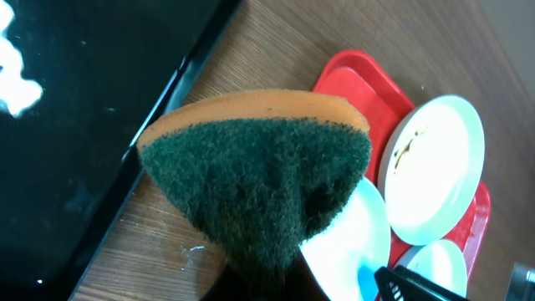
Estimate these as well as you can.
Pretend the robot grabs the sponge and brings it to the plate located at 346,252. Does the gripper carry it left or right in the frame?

right

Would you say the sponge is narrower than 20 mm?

nope

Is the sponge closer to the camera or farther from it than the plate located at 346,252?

closer

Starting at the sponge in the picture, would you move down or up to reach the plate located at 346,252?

down

